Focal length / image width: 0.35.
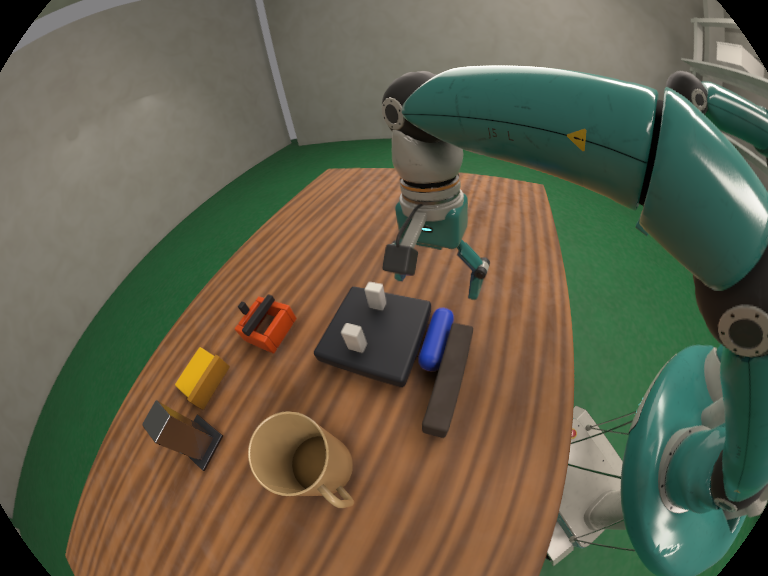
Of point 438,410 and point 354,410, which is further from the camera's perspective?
point 354,410

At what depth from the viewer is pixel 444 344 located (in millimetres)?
445

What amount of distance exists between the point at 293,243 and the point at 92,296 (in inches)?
155.12

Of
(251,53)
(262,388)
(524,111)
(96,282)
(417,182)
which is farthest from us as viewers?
(251,53)

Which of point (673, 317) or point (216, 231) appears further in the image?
point (216, 231)

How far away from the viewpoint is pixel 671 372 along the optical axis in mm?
294

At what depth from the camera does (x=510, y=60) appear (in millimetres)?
2516

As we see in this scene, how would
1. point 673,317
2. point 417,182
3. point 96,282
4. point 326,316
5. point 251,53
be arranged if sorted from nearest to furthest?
point 417,182, point 326,316, point 673,317, point 96,282, point 251,53

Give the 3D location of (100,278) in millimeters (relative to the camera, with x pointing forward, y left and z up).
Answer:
(2154, 3919, 131)

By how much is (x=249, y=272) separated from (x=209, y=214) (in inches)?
136.40

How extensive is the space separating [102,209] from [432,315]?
4.31 meters

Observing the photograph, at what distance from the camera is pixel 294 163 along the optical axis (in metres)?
4.01

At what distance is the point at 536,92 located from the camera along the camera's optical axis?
0.312ft

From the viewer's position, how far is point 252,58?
11.176 ft

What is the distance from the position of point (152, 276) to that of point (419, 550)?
3632mm

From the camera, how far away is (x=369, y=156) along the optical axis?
11.877ft

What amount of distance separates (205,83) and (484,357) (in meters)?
5.38

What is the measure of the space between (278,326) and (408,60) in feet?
14.65

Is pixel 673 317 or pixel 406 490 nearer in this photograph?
pixel 406 490

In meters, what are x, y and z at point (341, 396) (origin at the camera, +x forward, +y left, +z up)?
(0.438, 0.075, -0.191)

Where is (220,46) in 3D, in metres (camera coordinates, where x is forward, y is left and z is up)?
(2.668, 2.929, 4.326)

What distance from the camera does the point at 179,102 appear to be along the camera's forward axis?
2.56 meters

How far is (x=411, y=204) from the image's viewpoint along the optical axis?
25.7cm
